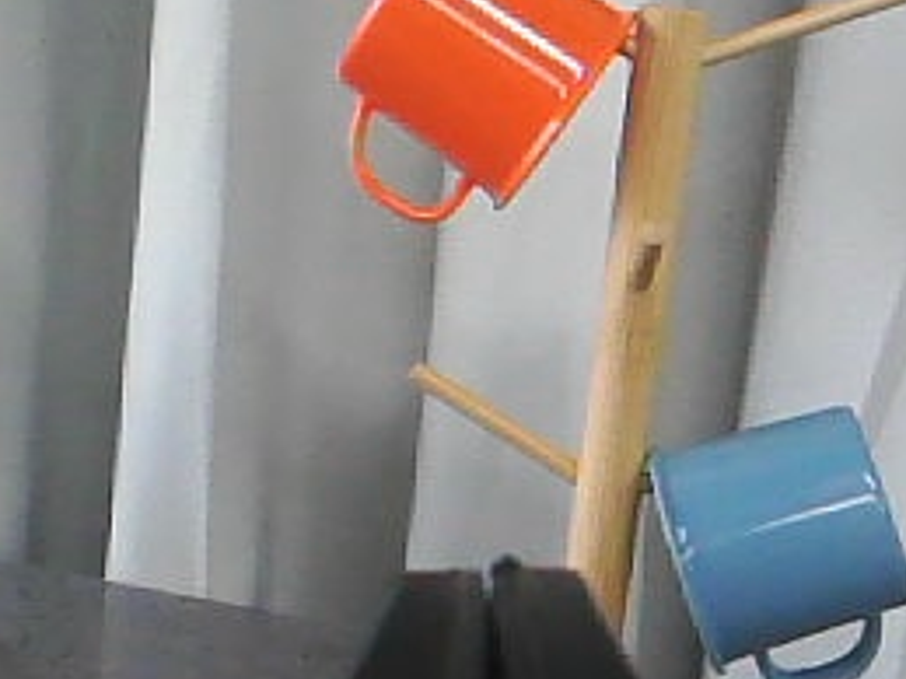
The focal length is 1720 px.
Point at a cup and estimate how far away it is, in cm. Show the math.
Location: (778, 509)
Edge pixels: (682, 590), (893, 526)
Size in pixels = √((893 - 682)² + (590 - 526)²) = 220 px
Physical size ≈ 6.8 cm
Depth = focal length · physical size / size in pixels = 1720 · 6.8 / 220 = 53.2 cm
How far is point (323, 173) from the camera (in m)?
0.736
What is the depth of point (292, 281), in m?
0.747
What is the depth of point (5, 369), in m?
0.784
